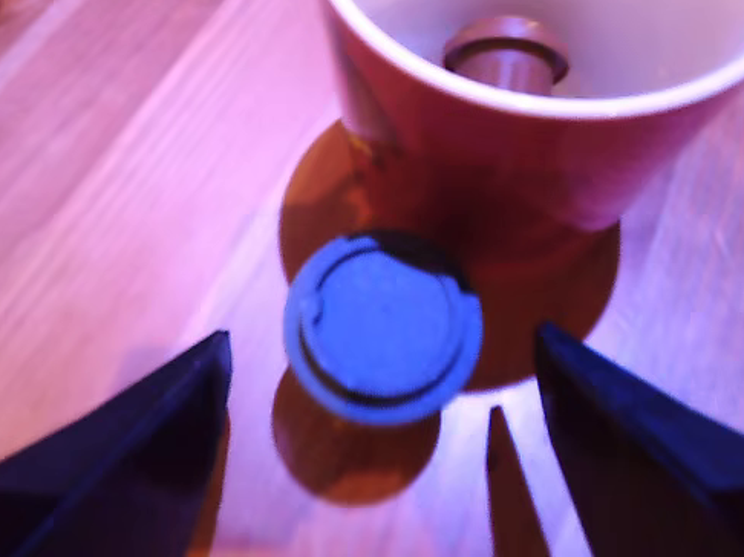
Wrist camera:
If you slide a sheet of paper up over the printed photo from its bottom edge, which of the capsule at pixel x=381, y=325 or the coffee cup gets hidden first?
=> The capsule.
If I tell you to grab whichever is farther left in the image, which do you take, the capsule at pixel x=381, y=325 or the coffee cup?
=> The capsule.
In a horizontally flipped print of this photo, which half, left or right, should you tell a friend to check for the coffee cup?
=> Left.
